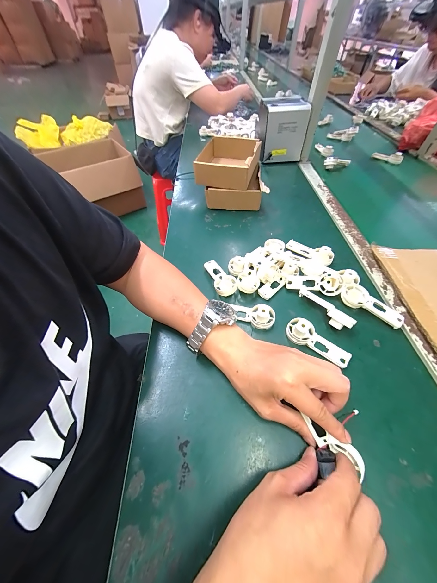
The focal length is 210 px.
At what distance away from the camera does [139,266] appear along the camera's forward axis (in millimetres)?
338

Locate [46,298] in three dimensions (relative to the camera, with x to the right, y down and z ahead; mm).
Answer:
(-174, 7, 216)

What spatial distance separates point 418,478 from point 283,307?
0.807ft

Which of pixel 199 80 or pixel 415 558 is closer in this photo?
pixel 415 558

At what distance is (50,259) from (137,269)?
12.5cm

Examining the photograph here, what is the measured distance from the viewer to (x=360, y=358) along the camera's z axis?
31.1 cm

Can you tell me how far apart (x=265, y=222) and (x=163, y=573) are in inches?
22.14

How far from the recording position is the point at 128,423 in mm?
361

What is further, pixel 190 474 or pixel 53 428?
pixel 190 474

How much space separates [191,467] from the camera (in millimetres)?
244

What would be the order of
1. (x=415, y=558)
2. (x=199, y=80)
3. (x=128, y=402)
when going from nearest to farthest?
1. (x=415, y=558)
2. (x=128, y=402)
3. (x=199, y=80)

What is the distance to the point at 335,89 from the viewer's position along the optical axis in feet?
4.485

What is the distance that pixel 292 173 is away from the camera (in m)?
0.685

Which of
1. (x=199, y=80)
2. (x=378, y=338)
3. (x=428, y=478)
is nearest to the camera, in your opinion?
(x=428, y=478)

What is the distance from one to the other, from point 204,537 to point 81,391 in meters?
0.206

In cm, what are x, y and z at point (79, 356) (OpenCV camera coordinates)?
(-17.2, 8.1, 26.5)

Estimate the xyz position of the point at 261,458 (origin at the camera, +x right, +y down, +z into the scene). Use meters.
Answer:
(0.049, 0.192, 0.245)

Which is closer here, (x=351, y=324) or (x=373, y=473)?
(x=373, y=473)

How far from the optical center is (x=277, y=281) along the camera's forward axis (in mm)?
403

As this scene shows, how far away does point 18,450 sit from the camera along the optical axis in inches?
7.29

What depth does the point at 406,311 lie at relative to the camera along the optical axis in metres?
0.354

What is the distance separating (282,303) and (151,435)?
27.7cm

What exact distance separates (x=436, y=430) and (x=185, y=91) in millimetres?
1322
